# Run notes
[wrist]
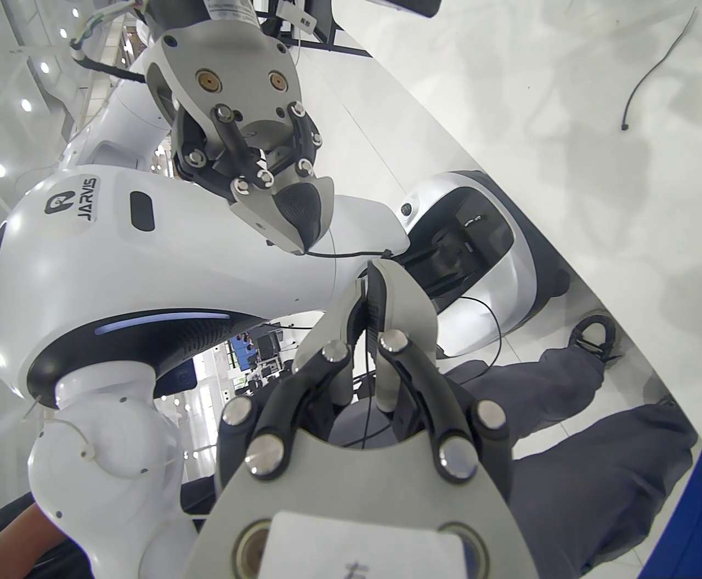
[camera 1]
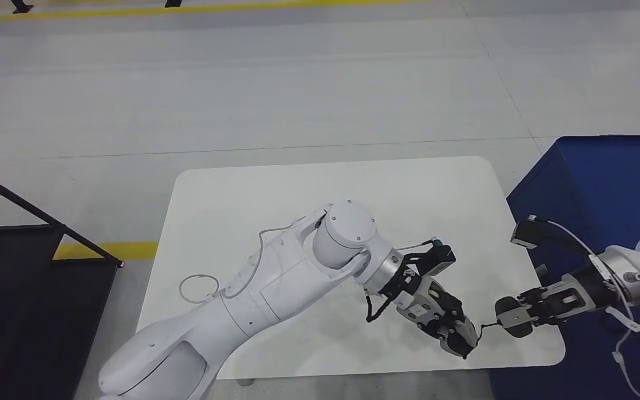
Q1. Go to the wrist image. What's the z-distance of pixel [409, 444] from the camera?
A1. 6.1 centimetres

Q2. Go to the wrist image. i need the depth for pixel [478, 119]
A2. 31.4 centimetres

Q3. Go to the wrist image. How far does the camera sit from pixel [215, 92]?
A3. 12.2 centimetres

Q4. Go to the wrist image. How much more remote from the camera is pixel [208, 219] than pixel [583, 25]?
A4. 12.5 centimetres

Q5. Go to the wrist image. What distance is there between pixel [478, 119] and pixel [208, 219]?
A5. 38.9 centimetres

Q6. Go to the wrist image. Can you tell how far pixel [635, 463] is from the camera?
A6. 41.1 centimetres

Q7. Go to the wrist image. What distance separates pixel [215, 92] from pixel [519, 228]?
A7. 68.5 centimetres

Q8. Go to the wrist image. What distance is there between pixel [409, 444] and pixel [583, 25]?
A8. 35.9 centimetres

